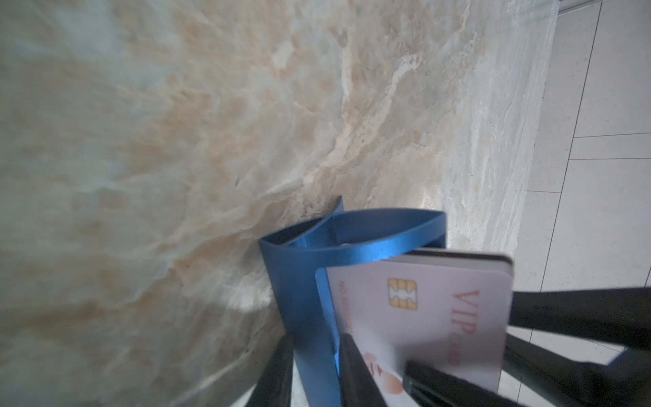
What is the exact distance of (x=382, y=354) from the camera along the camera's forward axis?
0.281ft

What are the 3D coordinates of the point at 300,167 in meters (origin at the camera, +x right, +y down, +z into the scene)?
(-0.006, -0.017, 0.086)

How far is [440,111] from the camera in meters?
0.154

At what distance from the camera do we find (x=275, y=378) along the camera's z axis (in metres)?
0.069

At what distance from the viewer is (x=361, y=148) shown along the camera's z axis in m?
0.108

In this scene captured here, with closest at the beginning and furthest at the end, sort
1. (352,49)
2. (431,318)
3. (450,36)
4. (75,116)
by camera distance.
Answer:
(75,116)
(431,318)
(352,49)
(450,36)

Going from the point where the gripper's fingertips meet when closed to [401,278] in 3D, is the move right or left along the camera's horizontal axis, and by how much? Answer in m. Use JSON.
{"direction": "right", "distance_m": 0.028}

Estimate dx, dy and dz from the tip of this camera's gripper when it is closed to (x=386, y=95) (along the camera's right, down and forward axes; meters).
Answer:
(0.036, -0.107, 0.020)

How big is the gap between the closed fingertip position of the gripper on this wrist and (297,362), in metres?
0.010

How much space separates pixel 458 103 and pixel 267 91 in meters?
0.165

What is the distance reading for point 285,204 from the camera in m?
0.083

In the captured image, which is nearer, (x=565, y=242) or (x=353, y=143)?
(x=353, y=143)

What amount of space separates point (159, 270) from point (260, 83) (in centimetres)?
5.9

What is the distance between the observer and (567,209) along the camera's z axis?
0.482 m

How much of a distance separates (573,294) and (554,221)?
59.3 centimetres

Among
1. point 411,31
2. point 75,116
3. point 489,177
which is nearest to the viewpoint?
point 75,116

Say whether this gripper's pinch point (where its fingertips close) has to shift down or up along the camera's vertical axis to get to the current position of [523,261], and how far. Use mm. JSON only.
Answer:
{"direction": "down", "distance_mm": 53}

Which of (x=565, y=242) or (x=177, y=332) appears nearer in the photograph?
(x=177, y=332)

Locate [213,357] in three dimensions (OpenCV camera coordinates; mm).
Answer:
(-33, 43, 73)

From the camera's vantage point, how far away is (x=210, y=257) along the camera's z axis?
0.225 feet

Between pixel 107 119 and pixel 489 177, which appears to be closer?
pixel 107 119

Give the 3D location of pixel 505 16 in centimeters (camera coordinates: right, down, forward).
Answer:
(17.6, -17.2, 21.1)

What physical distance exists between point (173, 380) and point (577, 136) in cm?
72.8

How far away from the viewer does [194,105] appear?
0.200ft

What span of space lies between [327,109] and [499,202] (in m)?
0.319

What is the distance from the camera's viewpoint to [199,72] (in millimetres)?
60

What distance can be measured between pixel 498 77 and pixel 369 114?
0.212 metres
